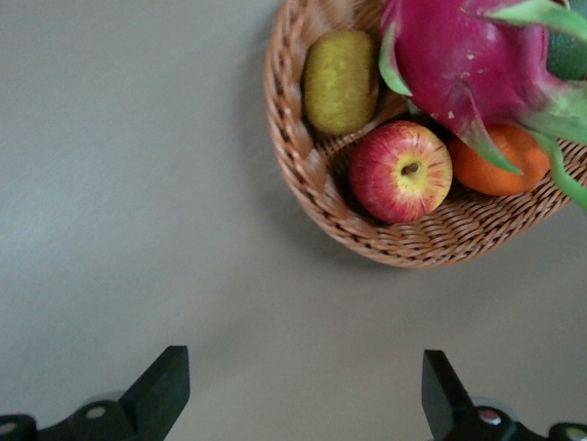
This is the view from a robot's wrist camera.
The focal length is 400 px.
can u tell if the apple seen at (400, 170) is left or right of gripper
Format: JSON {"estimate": "right"}
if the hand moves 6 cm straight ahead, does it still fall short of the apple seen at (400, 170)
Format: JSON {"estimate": true}
